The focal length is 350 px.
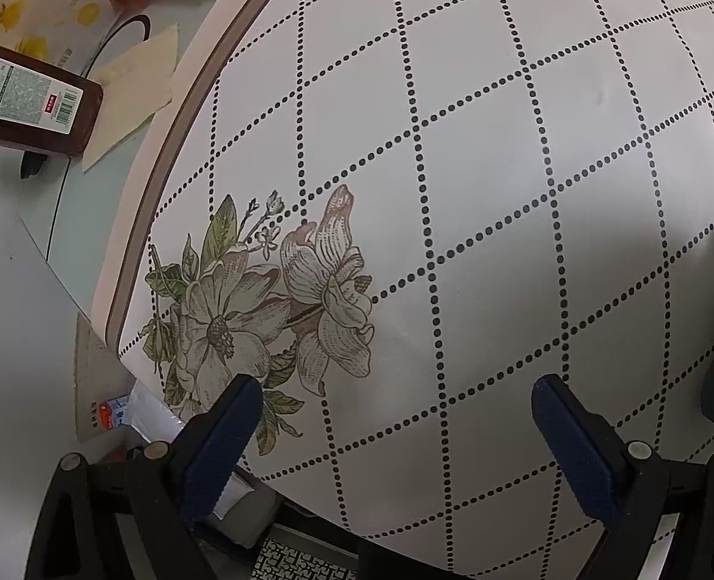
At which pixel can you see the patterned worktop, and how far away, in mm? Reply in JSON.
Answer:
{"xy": [506, 174], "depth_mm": 135}

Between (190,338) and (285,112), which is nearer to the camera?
(285,112)

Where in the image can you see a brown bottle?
(17, 100)

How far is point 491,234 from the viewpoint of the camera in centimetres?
13.8

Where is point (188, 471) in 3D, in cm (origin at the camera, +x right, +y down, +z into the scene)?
(-4.1, 4.3, 6.8)

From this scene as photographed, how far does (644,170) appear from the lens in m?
0.114

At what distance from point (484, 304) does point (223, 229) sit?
13.6 centimetres

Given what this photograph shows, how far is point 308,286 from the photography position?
0.535ft

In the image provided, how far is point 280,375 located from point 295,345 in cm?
1.9

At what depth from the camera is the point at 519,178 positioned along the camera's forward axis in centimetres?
13.3

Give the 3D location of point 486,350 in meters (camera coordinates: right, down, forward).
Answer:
(0.055, 0.027, 0.142)

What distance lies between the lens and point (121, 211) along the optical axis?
8.04 inches

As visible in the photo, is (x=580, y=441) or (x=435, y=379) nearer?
(x=580, y=441)

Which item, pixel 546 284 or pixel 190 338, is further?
pixel 190 338

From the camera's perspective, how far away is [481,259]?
0.140m

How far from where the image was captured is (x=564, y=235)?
0.129 m

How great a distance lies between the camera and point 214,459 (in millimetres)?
80

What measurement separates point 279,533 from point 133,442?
16.89 inches

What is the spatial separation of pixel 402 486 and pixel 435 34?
0.753 ft
